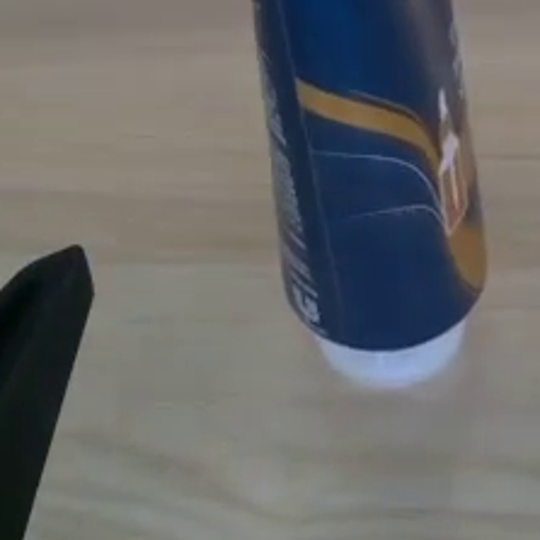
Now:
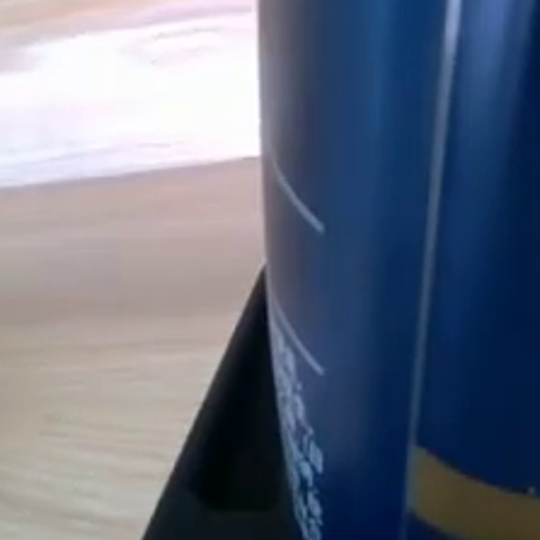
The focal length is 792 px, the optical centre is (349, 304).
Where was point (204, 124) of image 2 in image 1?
out of view
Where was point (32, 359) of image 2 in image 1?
out of view
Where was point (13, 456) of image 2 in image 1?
out of view
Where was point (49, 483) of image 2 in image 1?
out of view
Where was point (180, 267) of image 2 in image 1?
out of view
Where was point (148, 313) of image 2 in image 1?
[21, 32]
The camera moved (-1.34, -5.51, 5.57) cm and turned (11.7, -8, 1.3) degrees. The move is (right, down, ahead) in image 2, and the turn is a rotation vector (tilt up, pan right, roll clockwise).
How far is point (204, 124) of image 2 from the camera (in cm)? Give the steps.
Match in image 1: out of view, so can't triangulate
Depth by eye: about 45.2 cm
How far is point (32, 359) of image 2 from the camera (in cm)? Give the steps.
Match in image 1: out of view, so can't triangulate
Depth by eye: about 38.7 cm
